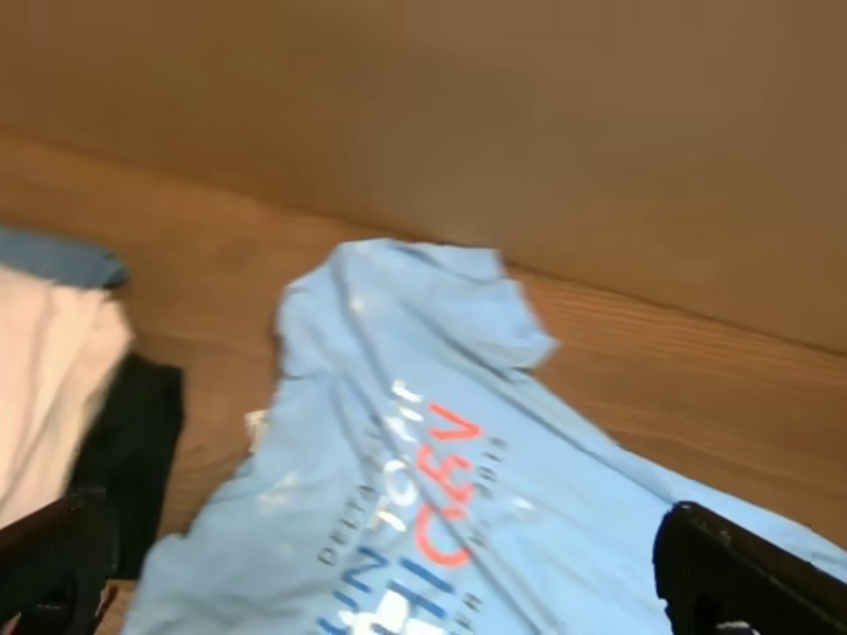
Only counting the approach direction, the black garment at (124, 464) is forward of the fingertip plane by 10.9in.
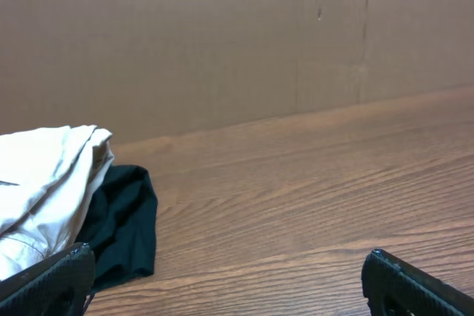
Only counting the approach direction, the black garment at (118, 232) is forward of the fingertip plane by 7.5in.
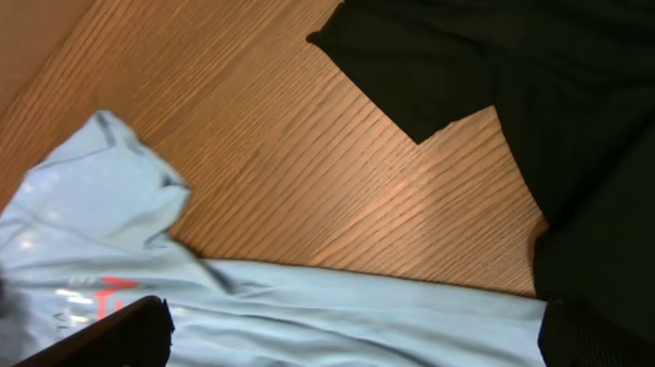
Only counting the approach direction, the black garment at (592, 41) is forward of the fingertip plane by 10.7in.
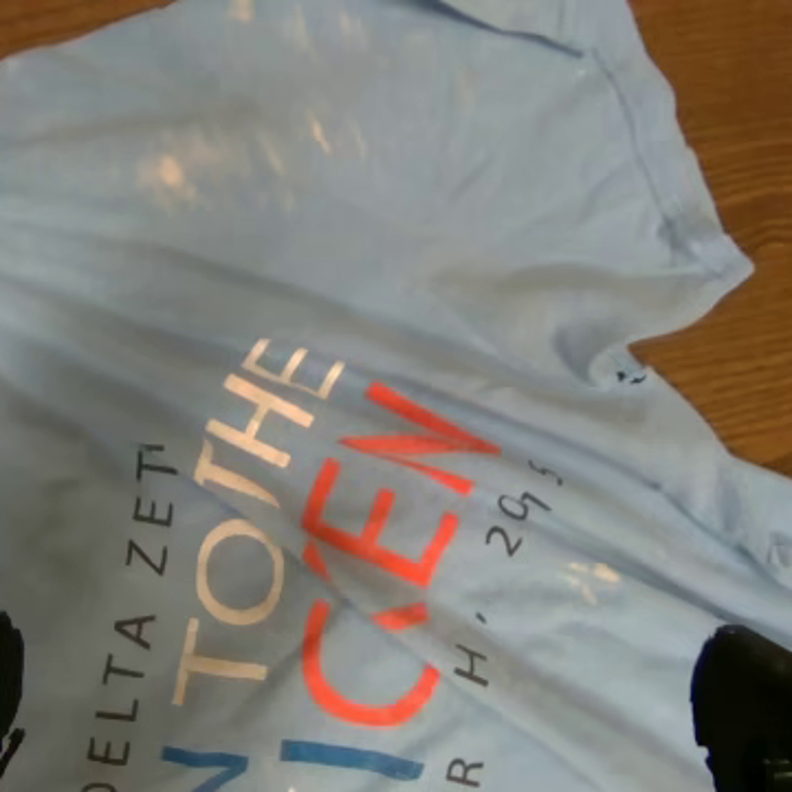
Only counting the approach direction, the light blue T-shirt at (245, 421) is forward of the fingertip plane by 6.3in.
